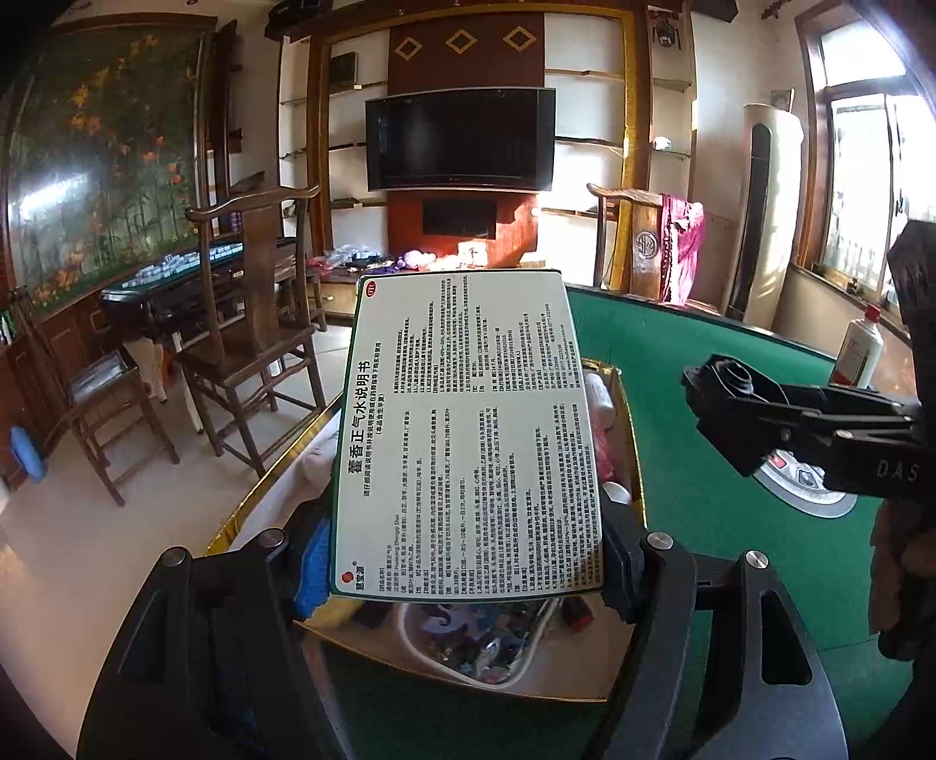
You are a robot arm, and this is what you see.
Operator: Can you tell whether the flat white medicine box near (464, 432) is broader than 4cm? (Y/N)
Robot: Y
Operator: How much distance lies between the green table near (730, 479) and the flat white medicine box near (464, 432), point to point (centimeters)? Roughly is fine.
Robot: It comes to 31cm.
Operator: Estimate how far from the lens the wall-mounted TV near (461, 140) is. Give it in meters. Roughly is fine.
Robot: The depth is 1.86m.
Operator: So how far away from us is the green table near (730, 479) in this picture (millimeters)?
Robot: The green table near (730, 479) sits about 261mm away.
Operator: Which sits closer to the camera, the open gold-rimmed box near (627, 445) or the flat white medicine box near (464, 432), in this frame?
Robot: The flat white medicine box, it seems.
